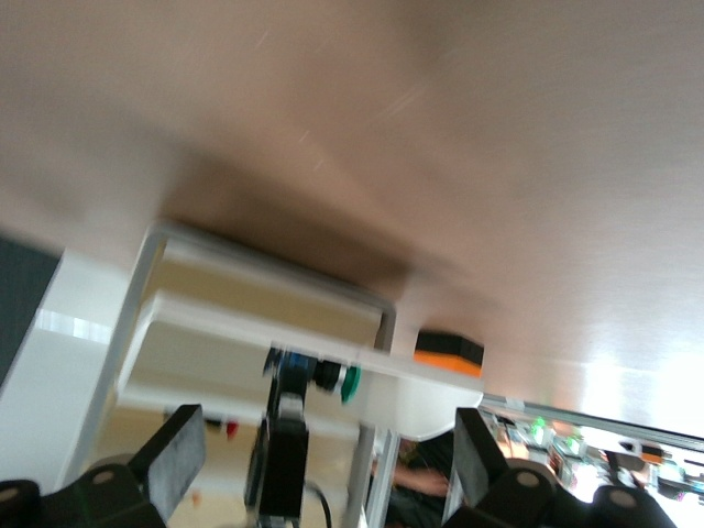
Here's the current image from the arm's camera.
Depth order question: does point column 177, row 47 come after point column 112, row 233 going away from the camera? No
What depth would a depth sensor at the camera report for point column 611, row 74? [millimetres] 138 mm
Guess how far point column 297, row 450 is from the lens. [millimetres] 286 mm
